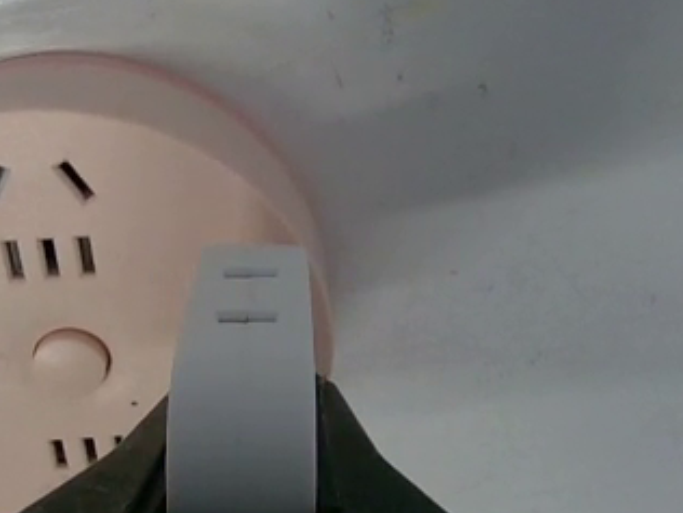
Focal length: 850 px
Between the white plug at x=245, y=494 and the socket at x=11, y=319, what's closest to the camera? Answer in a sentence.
It looks like the white plug is nearer.
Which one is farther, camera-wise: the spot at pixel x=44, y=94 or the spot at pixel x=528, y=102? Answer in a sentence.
The farther one is the spot at pixel x=528, y=102.
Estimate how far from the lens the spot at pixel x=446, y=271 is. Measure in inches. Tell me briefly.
Maybe 7.5 inches.
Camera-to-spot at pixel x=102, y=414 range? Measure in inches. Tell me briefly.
Maybe 6.3 inches.
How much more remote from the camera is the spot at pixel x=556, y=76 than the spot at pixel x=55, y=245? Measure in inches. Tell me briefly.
Close to 1.1 inches.
